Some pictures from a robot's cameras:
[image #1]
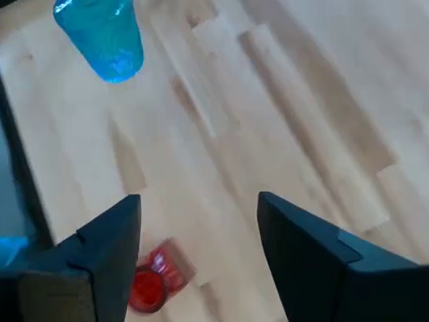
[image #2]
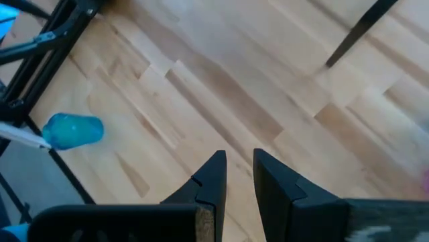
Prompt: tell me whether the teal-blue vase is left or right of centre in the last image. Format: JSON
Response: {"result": "left"}

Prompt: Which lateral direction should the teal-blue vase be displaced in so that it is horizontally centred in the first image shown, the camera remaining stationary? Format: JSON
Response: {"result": "right"}

